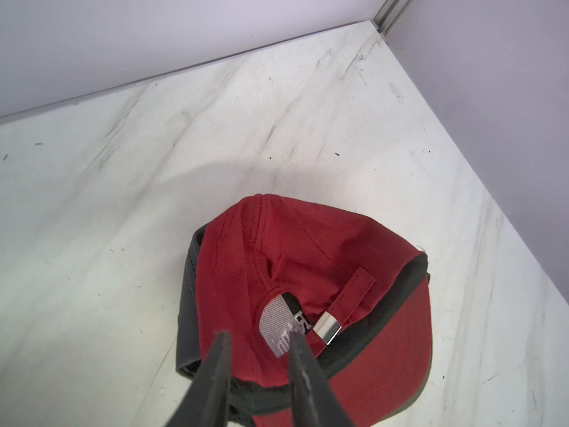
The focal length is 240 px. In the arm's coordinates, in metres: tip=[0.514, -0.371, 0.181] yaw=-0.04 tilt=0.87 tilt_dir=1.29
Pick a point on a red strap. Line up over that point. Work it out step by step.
Red strap: pixel (351, 294)
Spot straight below the gripper: (220, 323)
Gap right in the picture ≈ 0.107 m
Gap up in the picture ≈ 0.023 m
Picture right, in the arm's axes = (cos(yaw), sin(yaw)) = (cos(-0.04), sin(-0.04)) = (0.999, -0.040)
Picture up, in the arm's axes = (-sin(yaw), cos(yaw)) = (0.040, 0.999)
Move = gap right * picture right + gap up * picture up = 0.107 * (0.999, -0.040) + 0.023 * (0.040, 0.999) = (0.108, 0.019) m
Target = tip + move = (0.514, -0.371) + (0.108, 0.019) = (0.622, -0.352) m
Length of the move = sqrt(0.108^2 + 0.019^2) = 0.110 m
Lined up before moving (within 0.02 m)? 0.110 >= 0.02, so no
